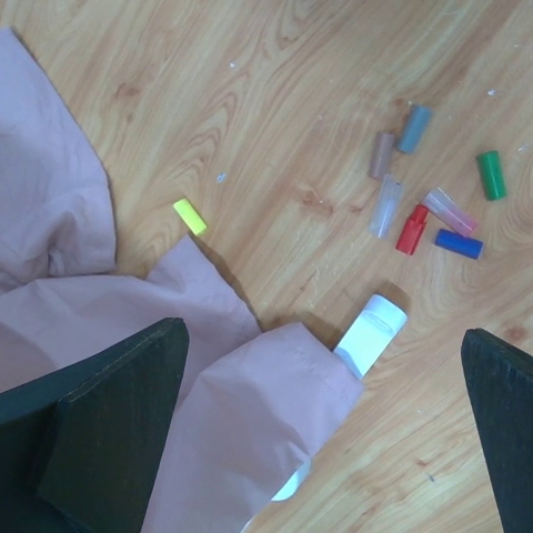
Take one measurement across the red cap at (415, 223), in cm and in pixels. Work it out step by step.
Physical size ≈ 3.4 cm
Opposite edges: (403, 252), (423, 205)
Size in pixels = √((423 - 403)² + (252 - 205)²) = 51 px
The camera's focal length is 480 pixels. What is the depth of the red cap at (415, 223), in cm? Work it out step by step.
Distance from the camera = focal length · physical size / size in pixels = 480 · 3.4 / 51 = 32.0 cm
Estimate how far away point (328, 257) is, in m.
0.363
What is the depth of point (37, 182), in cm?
42.7
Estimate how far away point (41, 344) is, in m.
0.398
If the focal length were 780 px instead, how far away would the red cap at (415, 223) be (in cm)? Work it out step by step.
Distance from the camera = focal length · physical size / size in pixels = 780 · 3.4 / 51 = 52.0 cm
